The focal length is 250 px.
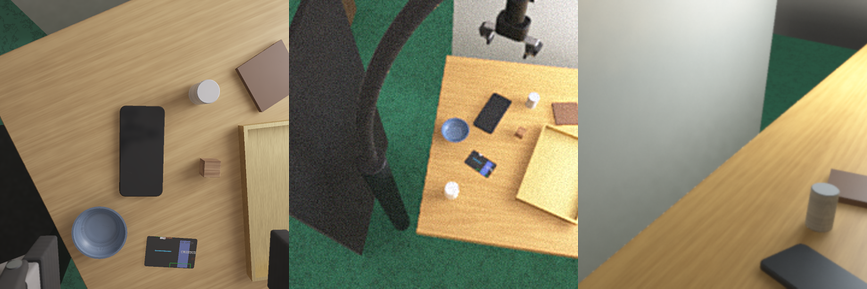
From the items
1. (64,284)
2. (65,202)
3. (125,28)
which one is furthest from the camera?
(64,284)

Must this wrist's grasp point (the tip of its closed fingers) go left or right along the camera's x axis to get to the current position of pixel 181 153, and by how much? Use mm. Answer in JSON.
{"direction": "right", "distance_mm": 51}

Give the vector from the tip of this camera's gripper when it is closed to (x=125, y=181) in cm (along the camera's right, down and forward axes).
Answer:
(-3.8, 0.9, 29.3)

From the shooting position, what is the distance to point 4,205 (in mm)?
860

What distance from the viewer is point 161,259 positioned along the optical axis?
42.7cm

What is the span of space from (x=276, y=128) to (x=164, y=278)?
0.314 metres

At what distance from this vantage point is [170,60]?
15.23 inches

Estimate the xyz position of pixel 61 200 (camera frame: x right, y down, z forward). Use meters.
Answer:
(-0.133, 0.090, 0.404)

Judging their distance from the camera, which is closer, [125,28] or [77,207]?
[125,28]

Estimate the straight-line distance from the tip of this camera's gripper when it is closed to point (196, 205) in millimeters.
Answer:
328

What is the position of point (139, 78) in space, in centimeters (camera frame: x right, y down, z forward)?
(-0.8, -10.0, 38.7)

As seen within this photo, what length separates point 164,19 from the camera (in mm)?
378

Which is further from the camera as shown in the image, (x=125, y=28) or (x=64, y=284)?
(x=64, y=284)

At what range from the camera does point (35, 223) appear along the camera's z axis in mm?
1003

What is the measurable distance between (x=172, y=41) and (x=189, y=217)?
0.283m

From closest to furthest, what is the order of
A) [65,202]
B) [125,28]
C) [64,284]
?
[125,28] → [65,202] → [64,284]

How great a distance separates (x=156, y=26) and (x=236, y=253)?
397 millimetres

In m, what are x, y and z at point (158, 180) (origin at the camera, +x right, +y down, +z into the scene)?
(0.022, 0.057, 0.401)

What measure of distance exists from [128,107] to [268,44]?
24.1 centimetres

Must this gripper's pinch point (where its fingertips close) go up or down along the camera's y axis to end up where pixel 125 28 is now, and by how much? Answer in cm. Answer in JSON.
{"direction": "up", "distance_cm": 22.2}

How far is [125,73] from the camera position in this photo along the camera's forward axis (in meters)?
0.385

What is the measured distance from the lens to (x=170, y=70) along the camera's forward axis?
0.389 m

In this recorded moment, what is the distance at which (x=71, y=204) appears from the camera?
40.6 centimetres

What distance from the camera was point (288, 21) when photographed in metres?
0.391

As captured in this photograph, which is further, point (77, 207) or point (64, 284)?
point (64, 284)

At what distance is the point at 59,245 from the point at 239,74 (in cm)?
61.5

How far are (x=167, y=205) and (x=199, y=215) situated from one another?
0.057 metres
